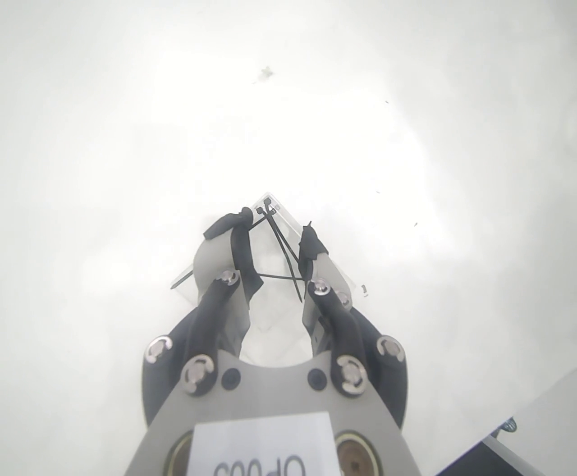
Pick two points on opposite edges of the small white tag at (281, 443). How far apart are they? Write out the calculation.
Actual size ≈ 3.3 cm
Opposite edges: (192, 443), (334, 443)
Apparent size = 334 - 192 = 142 px
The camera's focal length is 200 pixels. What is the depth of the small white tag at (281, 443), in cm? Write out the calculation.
Distance = focal length · actual size / apparent size = 200 · 3.3 / 142 = 4.6 cm
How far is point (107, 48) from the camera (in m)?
0.165
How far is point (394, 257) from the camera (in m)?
0.189
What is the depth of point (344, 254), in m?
0.186
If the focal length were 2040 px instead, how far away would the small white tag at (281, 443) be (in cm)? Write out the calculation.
Distance = focal length · actual size / apparent size = 2040 · 3.3 / 142 = 47.4 cm
